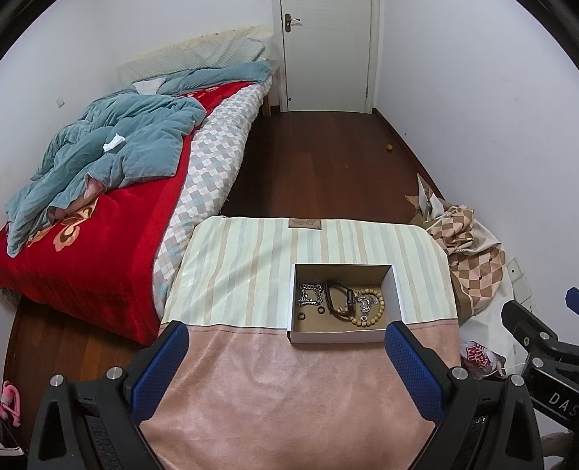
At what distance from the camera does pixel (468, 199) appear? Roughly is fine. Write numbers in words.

thirty-seven inches

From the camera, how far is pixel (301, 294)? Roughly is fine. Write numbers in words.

seventeen inches

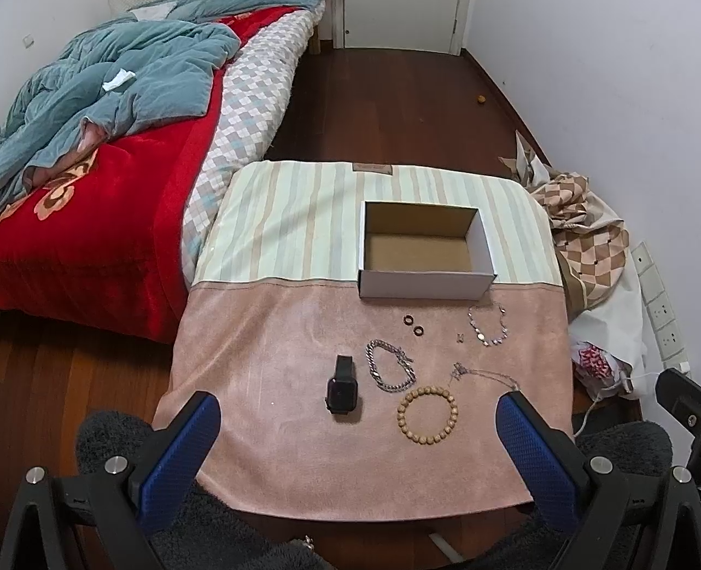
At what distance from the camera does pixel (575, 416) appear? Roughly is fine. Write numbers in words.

thirty inches

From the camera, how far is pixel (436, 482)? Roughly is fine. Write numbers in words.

thirteen inches

